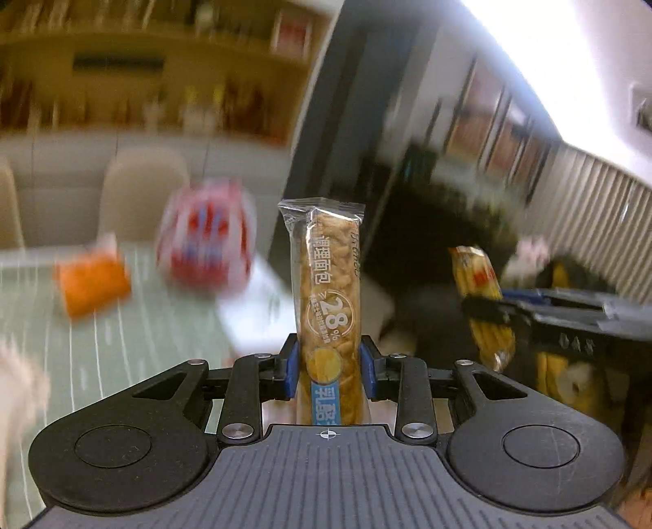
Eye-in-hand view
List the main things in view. Gripper, wrapped snack bar, table, chairs, shelves, pink-and-white package, orange item
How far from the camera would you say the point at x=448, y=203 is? 195cm
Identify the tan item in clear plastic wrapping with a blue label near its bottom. It is a packaged snack bar that looks like a stick of pressed puffed or fried pieces.
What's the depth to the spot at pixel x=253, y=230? 62cm
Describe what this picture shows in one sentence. A black two-fingered gripper holds a clear-wrapped snack bar upright in a room with a green-covered table, chairs and lit shelves in the blurry background.
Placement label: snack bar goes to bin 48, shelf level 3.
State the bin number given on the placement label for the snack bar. The snack bar goes to bin 48.
